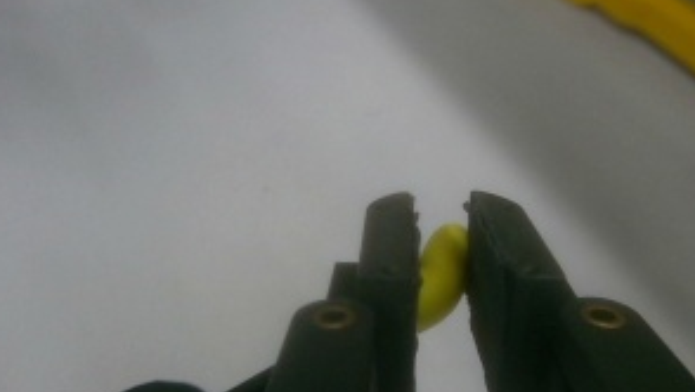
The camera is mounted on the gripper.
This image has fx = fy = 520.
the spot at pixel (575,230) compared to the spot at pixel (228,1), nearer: the spot at pixel (575,230)
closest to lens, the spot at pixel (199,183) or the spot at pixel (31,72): the spot at pixel (199,183)
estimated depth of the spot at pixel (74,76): 24.1 cm
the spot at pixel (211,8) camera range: 25.6 cm
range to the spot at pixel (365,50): 23.3 cm
